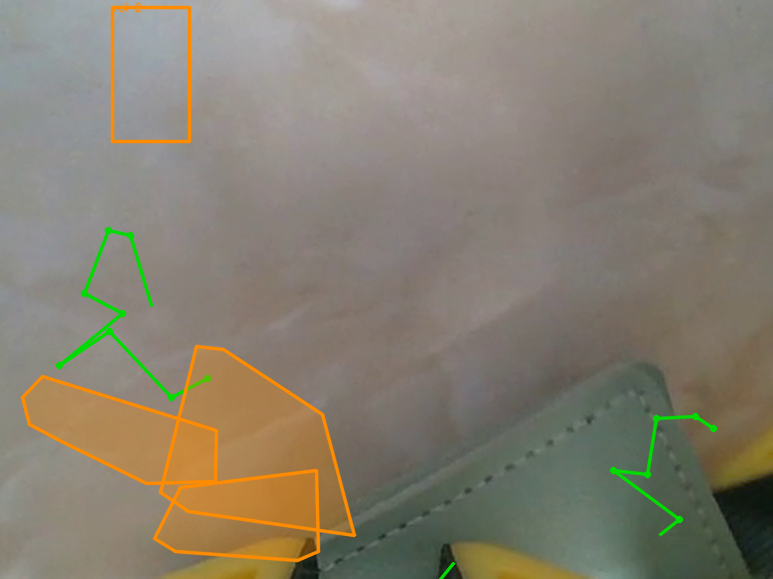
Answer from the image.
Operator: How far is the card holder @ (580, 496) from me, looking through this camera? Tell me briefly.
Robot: 9.8 cm or so.
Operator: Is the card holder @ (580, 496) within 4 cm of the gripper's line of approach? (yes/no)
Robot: yes
